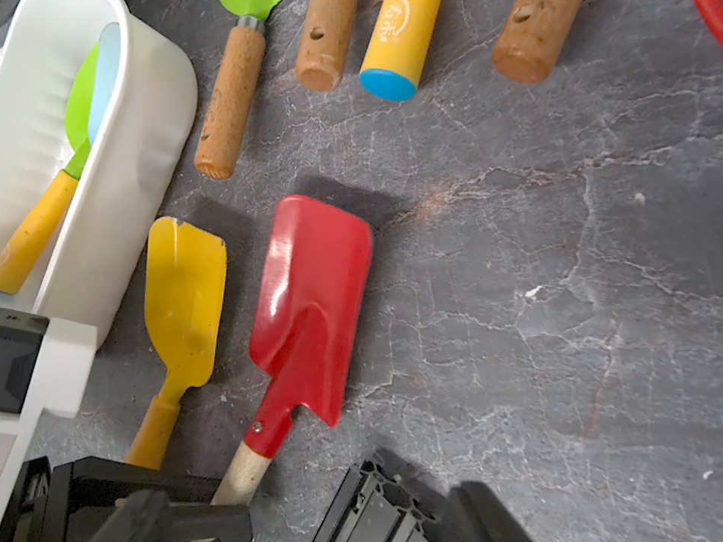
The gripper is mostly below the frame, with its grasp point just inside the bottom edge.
Prompt: how far till the fingertips are even with the yellow shovel at pixel (183, 299)
Answer in centimetres. Round it.
Response: about 19 cm

Prompt: The yellow shovel at pixel (183, 299) is on the left or the right of the end effector?
Response: left

